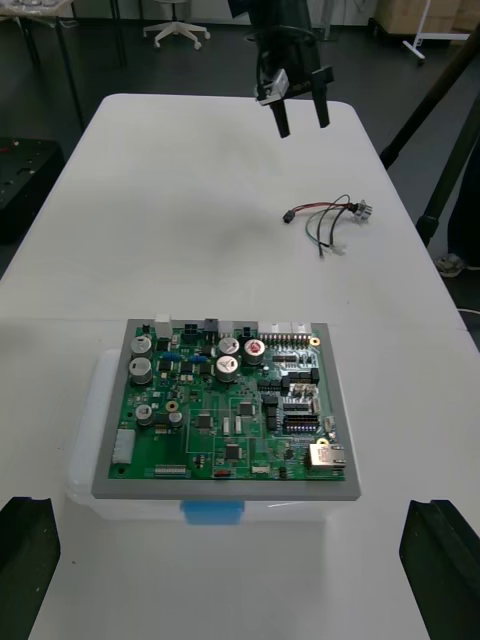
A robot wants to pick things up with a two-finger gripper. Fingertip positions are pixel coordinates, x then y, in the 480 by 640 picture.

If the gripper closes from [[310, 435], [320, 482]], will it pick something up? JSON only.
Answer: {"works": true}

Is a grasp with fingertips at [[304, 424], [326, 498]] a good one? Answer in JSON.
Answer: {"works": true}

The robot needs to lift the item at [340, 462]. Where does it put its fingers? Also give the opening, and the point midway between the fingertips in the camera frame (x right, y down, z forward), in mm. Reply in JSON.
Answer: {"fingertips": [[295, 441], [357, 474]], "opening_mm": 50, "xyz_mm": [68, 102, 291]}

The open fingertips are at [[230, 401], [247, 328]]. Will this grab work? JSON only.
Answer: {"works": false, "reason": "blocked"}

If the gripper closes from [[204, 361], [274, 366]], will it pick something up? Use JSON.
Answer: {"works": true}

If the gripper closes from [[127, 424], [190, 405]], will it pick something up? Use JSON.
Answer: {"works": true}

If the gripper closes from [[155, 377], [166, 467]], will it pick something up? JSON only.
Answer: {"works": false, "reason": "blocked"}

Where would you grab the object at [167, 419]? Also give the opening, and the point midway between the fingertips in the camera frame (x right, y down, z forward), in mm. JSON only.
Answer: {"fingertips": [[133, 401], [188, 437]], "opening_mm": 54, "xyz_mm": [-58, 76, 306]}

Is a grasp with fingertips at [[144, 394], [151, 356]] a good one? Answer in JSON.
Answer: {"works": false, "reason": "blocked"}

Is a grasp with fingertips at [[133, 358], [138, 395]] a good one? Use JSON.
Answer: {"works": false, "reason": "blocked"}

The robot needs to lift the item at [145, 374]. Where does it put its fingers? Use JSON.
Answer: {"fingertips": [[113, 377], [170, 371]]}

